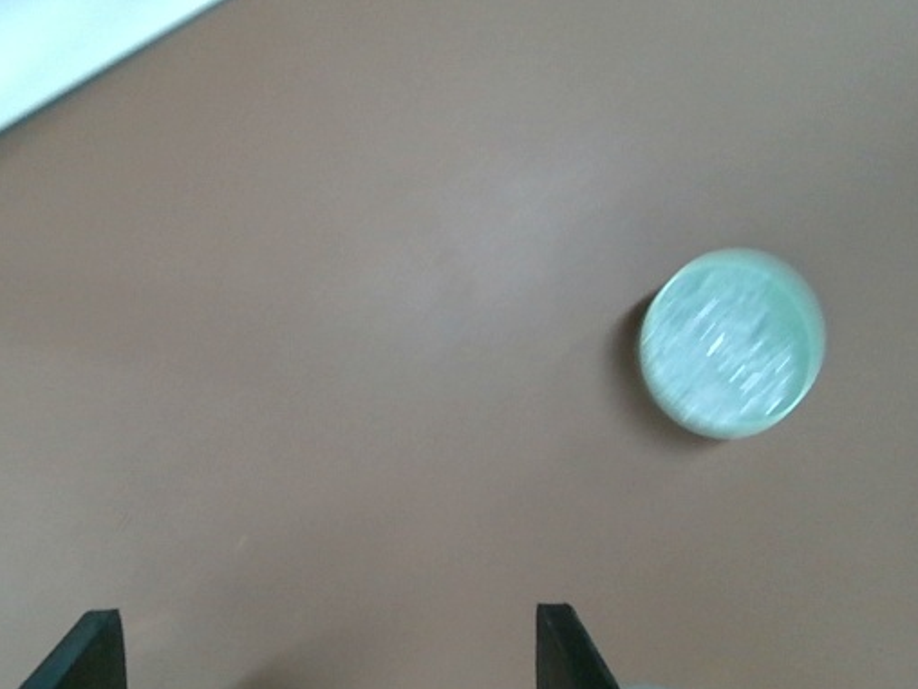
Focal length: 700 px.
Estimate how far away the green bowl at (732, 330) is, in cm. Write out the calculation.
Real size ~ 13.4 cm
Edges: (669, 281), (794, 406)
Apparent size = sqrt((794 - 669)**2 + (406 - 281)**2) = 177 px
Distance from the camera = focal length * real size / apparent size = 700 * 13.4 / 177 = 53.0 cm
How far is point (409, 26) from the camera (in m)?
0.585
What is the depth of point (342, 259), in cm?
57.6
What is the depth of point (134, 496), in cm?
56.5
